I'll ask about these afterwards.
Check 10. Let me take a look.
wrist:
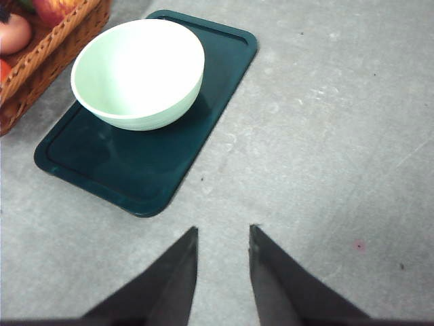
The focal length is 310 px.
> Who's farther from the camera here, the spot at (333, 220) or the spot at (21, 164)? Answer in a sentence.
When the spot at (333, 220) and the spot at (21, 164) are compared by camera distance, the farther is the spot at (21, 164).
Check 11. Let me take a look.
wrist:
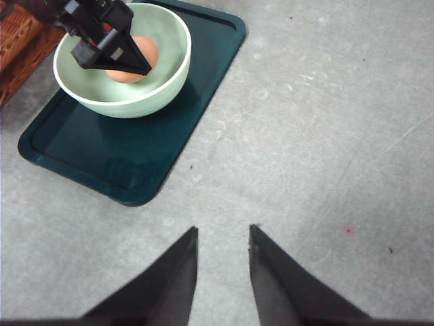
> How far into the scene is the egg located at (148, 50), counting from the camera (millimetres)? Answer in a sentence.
Measured from the camera, the egg located at (148, 50) is 327 mm away.
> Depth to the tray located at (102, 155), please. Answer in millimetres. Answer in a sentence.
From the look of it, the tray located at (102, 155) is 315 mm from the camera.
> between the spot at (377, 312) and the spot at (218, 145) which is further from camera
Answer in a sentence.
Comparing the spot at (377, 312) with the spot at (218, 145), the object at greater depth is the spot at (218, 145).
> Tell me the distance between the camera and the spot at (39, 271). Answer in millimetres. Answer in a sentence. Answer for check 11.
The spot at (39, 271) sits 271 mm from the camera.
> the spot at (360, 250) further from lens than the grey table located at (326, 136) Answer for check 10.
nope
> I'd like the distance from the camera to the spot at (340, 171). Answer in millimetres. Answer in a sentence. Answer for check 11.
The spot at (340, 171) has a depth from the camera of 302 mm.
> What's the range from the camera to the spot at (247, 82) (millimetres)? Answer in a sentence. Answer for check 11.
From the look of it, the spot at (247, 82) is 354 mm from the camera.
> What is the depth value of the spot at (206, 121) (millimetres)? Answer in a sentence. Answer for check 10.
The camera sees the spot at (206, 121) at a depth of 341 mm.
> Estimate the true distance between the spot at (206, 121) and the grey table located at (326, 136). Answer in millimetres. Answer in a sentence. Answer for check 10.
The estimated distance from the grey table located at (326, 136) to the spot at (206, 121) is 129 mm.
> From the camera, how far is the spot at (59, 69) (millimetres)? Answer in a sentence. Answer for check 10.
Relative to the camera, the spot at (59, 69) sits at a depth of 387 mm.
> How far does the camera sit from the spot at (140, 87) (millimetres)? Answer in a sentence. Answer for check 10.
The z-distance from the camera to the spot at (140, 87) is 359 mm.
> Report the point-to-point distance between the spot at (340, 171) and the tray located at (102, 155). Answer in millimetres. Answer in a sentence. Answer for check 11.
The estimated distance from the tray located at (102, 155) to the spot at (340, 171) is 240 mm.
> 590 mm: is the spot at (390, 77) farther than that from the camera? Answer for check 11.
nope
